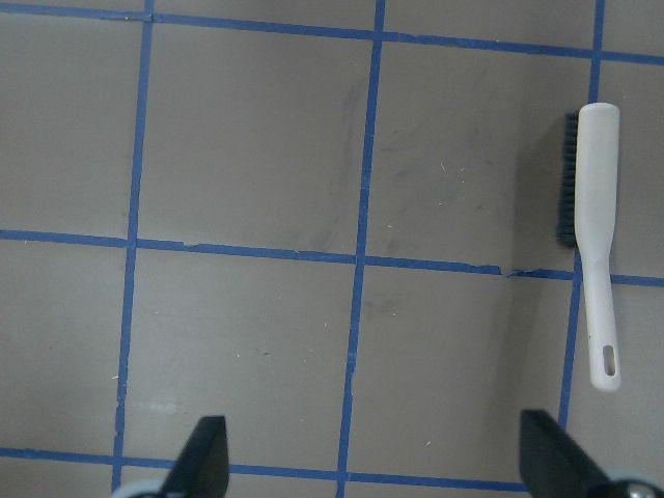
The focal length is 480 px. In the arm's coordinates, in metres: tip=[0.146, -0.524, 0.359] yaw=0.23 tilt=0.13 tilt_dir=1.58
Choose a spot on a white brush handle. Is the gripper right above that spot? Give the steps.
White brush handle: pixel (596, 184)
Spot straight below the gripper: (339, 312)
Gap right in the picture ≈ 0.249 m
Gap up in the picture ≈ 0.124 m
Picture right, in the arm's axes = (cos(yaw), sin(yaw)) = (cos(0.23), sin(0.23)) = (0.974, 0.228)
Picture up, in the arm's axes = (-sin(yaw), cos(yaw)) = (-0.228, 0.974)
Move = gap right · picture right + gap up · picture up = 0.249 · (0.974, 0.228) + 0.124 · (-0.228, 0.974) = (0.214, 0.178) m
Goal = tip + move = (0.146, -0.524) + (0.214, 0.178) = (0.360, -0.346) m
Length of the move = √(0.214² + 0.178²) = 0.278 m
Lined up (within 0.02 m)? 0.278 ≥ 0.02, so no
